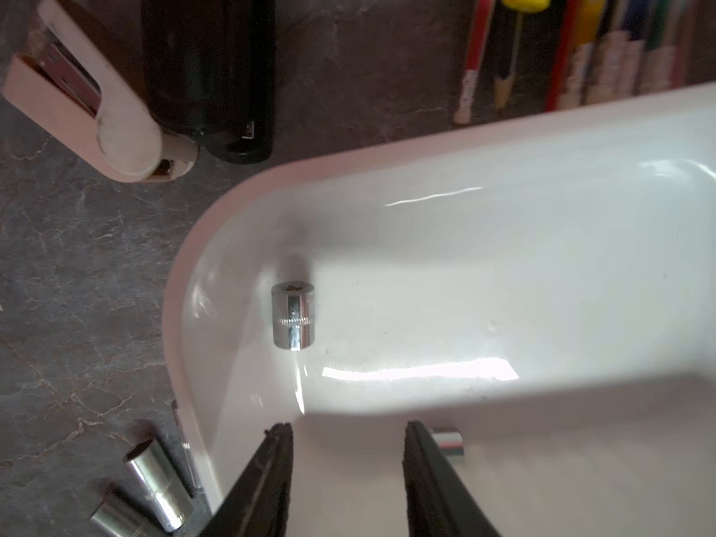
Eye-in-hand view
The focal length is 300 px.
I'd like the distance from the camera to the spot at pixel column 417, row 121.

13.4 centimetres.

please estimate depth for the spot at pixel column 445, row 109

13.3 centimetres.

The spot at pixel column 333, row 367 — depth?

15.8 centimetres.

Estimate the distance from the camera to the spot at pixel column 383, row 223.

14.1 centimetres.

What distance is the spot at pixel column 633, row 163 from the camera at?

13.6 centimetres.

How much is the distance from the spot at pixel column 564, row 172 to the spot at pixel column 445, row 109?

5.8 centimetres.

